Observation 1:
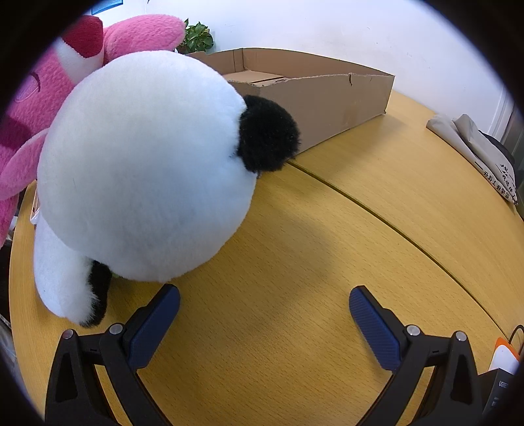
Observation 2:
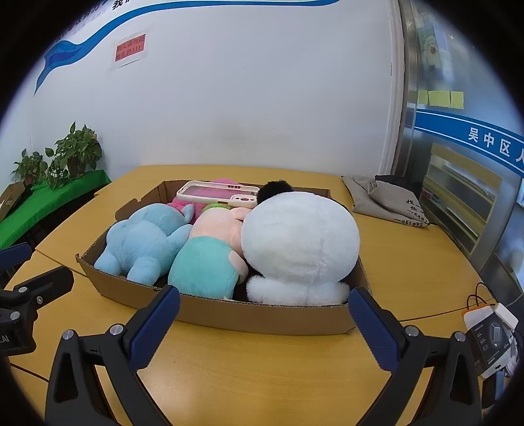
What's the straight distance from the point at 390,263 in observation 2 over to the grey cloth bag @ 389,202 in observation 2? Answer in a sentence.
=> My estimate is 0.287m.
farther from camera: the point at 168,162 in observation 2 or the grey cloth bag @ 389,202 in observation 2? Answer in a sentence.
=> The more distant is the point at 168,162 in observation 2.
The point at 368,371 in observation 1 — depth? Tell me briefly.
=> Estimated at 0.087m.
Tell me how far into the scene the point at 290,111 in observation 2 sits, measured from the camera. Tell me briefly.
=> Somewhere near 0.786m.
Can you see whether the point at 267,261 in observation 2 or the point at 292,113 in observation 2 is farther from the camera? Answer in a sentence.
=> My answer is the point at 292,113 in observation 2.
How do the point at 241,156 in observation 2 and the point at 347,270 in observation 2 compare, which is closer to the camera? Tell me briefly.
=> the point at 347,270 in observation 2
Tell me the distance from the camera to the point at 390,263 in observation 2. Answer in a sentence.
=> It's 0.392m away.
